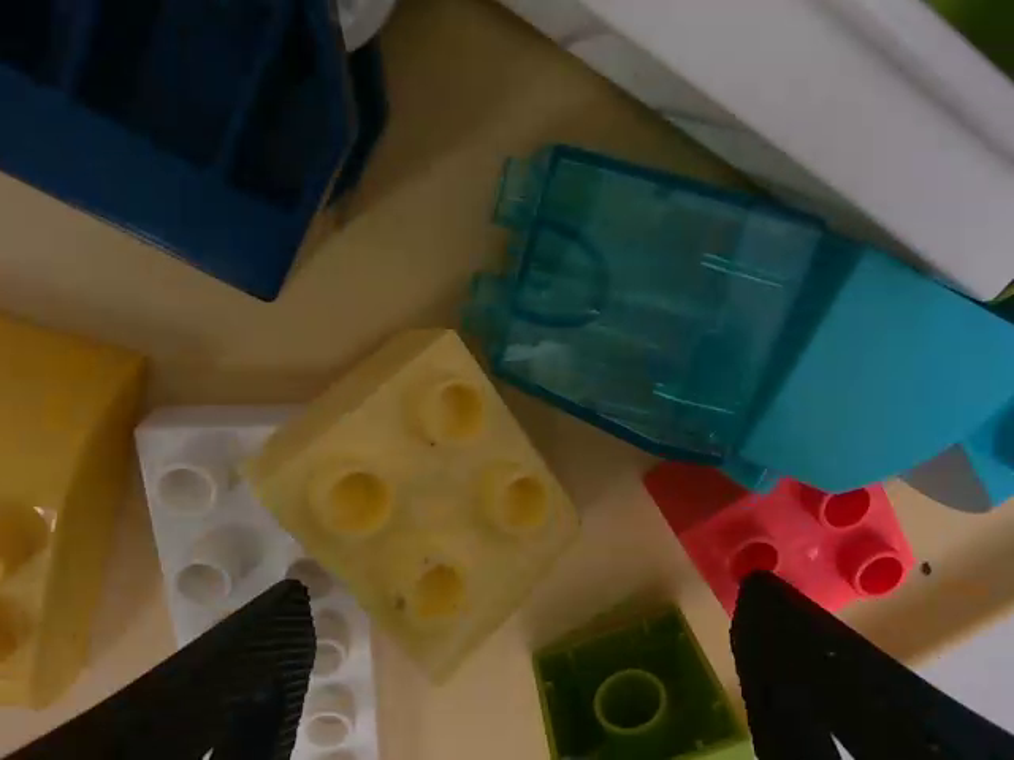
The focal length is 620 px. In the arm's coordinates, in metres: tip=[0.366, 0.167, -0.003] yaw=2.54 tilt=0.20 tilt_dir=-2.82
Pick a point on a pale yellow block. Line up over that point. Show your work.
Pale yellow block: pixel (415, 504)
Going straight down, the gripper lands at: (523, 609)
Error right in the image ≈ -0.014 m
Error up in the image ≈ 0.019 m
Image right, in the arm's axes = (cos(yaw), sin(yaw)) = (cos(2.54), sin(2.54)) = (-0.824, 0.566)
Image up, in the arm's axes = (-sin(yaw), cos(yaw)) = (-0.566, -0.824)
Move = error right × image right + error up × image up = -0.014 × (-0.824, 0.566) + 0.019 × (-0.566, -0.824) = (0.001, -0.024) m
New position = tip + move = (0.366, 0.167) + (0.001, -0.024) = (0.367, 0.143) m
Distance to move = √(0.001² + (-0.024)²) = 0.024 m
Lined up before moving (within 0.02 m)? 0.024 ≥ 0.02, so no
